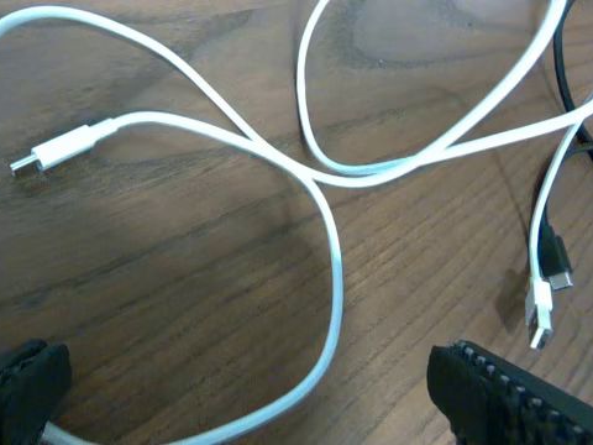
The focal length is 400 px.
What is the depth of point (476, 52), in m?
0.228
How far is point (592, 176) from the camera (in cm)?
22.7
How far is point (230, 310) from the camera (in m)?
0.123
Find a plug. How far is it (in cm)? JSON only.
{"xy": [540, 294], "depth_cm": 16.1}
